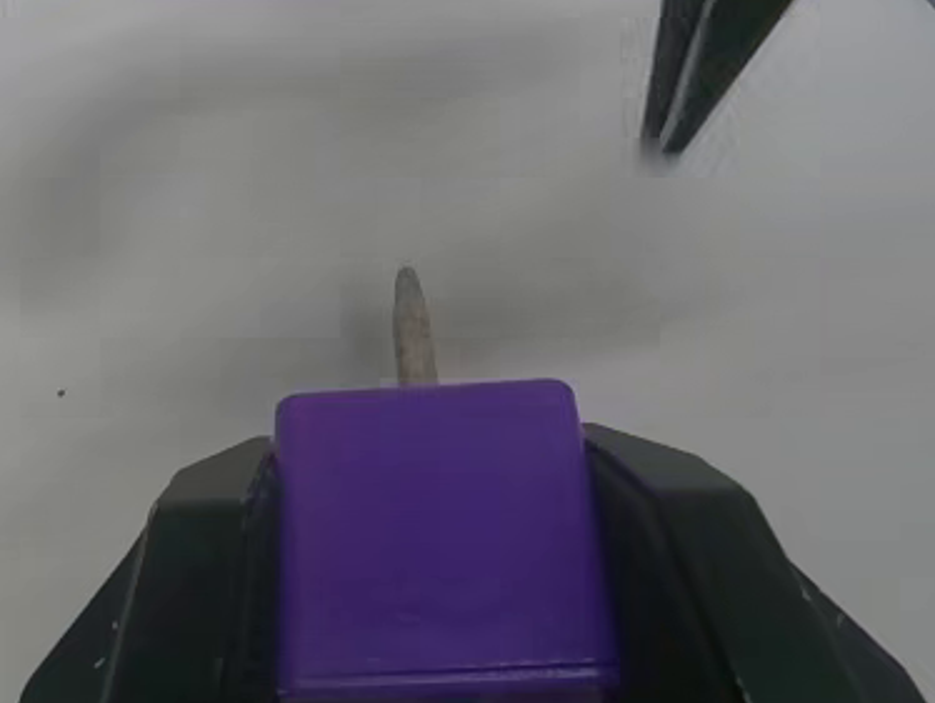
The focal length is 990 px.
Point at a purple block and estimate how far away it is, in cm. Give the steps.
Location: (436, 561)
Edges: (281, 583), (603, 568)
Apparent span = √((603 - 281)² + (583 - 568)²) = 322 px
Actual span ≈ 2.7 cm
Depth = focal length × actual span / apparent span = 990 × 2.7 / 322 = 8.3 cm
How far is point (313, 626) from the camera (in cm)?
8.0
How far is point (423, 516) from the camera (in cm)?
8.4
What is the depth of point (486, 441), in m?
0.088
